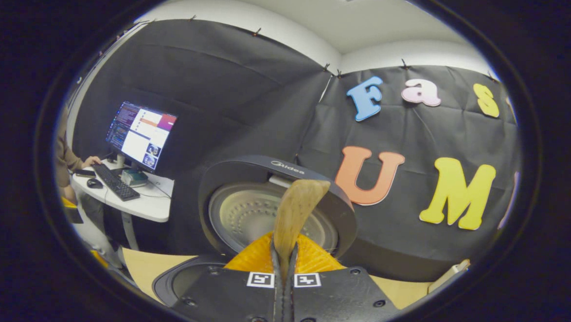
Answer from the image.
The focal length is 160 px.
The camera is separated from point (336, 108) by 39.6 in.
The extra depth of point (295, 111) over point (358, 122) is 10.0 in.
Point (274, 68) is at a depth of 37.5 in.
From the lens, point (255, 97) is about 36.6 in away.
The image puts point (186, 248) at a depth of 33.7 in.
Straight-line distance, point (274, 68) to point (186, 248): 64.1 in.
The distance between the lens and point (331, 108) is 39.6 in.
